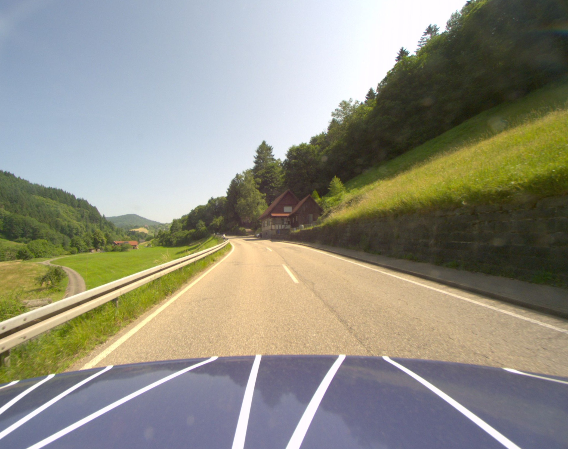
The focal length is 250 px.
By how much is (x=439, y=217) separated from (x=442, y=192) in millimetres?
1059

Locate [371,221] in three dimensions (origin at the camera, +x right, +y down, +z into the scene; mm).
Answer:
(5019, -138, 15194)

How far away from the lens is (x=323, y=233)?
24499 millimetres

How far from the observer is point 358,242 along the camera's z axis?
53.7ft

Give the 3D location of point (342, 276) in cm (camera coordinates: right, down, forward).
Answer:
(200, 181, 886)

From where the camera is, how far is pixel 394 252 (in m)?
12.1

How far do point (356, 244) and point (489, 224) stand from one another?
902 centimetres

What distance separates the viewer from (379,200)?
52.8 ft

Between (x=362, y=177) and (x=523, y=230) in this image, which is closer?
(x=523, y=230)

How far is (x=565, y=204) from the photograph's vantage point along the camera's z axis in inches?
238

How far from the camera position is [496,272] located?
23.0 feet

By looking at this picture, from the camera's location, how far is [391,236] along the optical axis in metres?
12.8

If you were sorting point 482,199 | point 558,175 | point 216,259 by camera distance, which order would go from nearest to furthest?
point 558,175 < point 482,199 < point 216,259

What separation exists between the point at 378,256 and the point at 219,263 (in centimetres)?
846

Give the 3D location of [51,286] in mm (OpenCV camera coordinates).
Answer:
(-46399, 12435, 44494)

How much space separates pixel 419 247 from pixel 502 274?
355 cm

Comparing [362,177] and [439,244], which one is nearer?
[439,244]

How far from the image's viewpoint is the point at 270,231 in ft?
148

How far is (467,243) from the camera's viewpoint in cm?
834

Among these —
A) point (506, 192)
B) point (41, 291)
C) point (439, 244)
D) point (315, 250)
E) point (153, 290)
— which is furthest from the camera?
point (41, 291)

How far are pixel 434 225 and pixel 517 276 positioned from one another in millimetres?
3493

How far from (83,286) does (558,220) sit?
2300 inches
